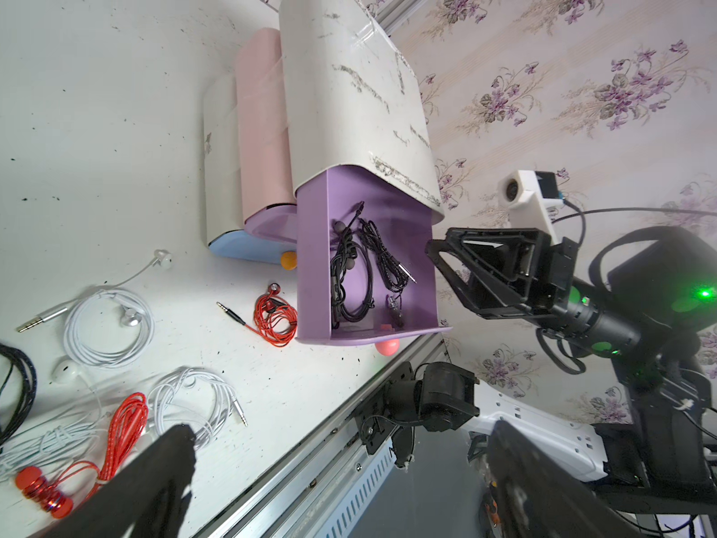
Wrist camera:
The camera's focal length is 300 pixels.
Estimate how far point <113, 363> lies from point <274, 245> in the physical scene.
0.183 m

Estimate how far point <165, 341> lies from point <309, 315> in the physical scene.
0.170 m

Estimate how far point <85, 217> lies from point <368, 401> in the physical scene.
0.438 m

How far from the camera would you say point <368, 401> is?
0.505 m

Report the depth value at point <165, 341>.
0.291 m

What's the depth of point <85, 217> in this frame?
0.263 m

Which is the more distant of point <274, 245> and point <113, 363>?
Point <274, 245>

